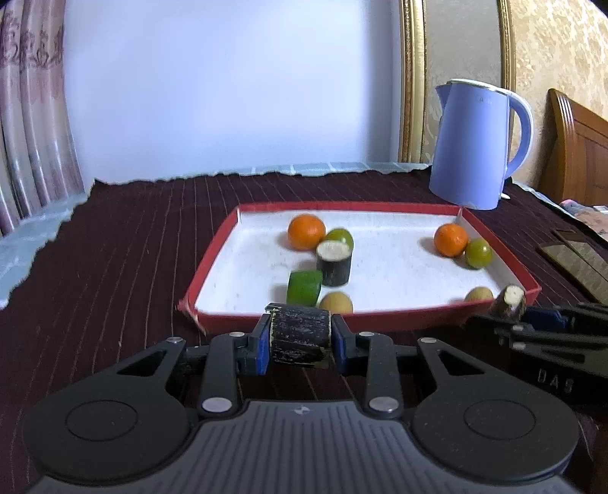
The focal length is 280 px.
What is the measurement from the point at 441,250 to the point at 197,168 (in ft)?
2.78

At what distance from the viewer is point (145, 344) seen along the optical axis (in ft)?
0.69

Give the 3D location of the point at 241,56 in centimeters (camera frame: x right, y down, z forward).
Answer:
(-18.7, -60.7, 71.3)

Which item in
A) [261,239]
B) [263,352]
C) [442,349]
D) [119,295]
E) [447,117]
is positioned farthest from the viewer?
[447,117]

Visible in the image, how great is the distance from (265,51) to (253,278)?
0.77m

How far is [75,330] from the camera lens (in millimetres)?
210

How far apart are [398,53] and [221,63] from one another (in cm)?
53.8

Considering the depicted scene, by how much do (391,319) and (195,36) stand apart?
0.96 meters

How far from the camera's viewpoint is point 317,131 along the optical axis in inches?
33.44

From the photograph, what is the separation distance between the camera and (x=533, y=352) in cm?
10.3

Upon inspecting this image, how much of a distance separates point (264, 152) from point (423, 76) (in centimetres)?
55.7

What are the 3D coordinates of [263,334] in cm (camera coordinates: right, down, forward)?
(-1.7, 3.5, 11.8)

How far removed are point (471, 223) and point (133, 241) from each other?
18.68 inches

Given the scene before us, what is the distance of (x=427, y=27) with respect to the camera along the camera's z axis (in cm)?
56.9

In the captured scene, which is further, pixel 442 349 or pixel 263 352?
pixel 263 352

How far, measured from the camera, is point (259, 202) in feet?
1.51

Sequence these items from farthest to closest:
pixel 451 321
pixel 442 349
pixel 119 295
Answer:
pixel 119 295 > pixel 451 321 > pixel 442 349

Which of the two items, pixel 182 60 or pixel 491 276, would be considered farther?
pixel 182 60

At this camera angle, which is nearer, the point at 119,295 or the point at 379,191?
the point at 119,295

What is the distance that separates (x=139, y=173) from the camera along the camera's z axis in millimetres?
902

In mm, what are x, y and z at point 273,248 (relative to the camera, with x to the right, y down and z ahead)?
(-33, -5, 333)

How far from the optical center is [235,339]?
4.00 inches

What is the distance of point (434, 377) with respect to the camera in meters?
0.07
